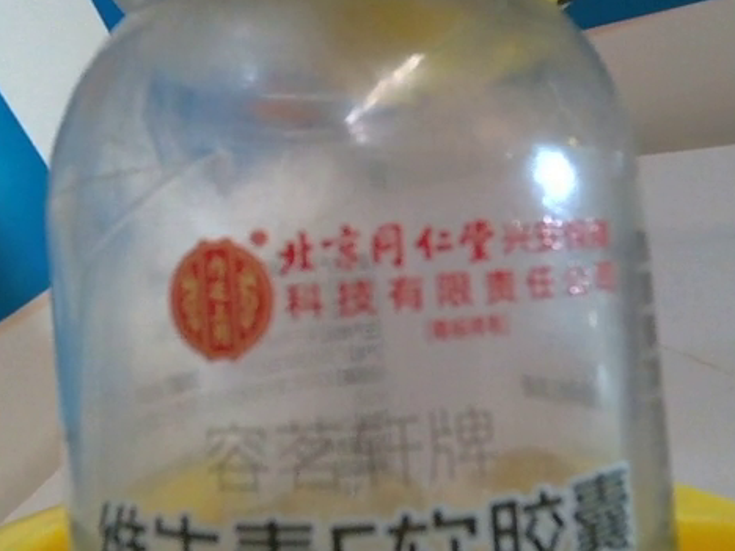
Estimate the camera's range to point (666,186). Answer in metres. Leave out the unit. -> 0.555
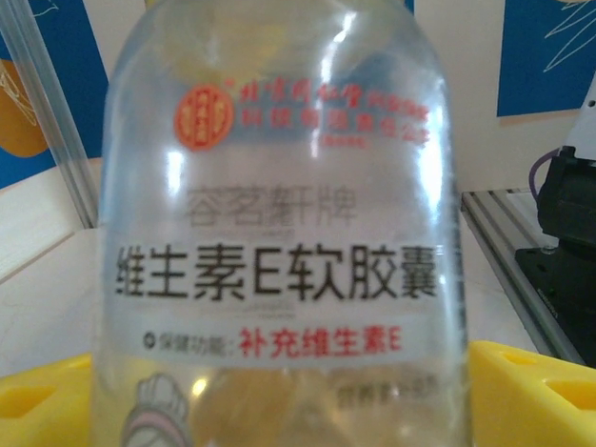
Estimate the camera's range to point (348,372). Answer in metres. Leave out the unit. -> 0.063
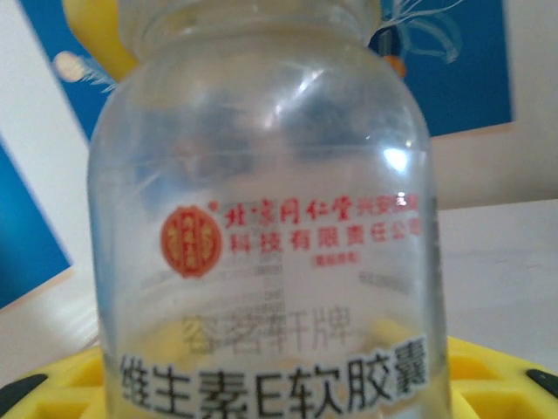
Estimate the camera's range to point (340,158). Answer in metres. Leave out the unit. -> 0.057
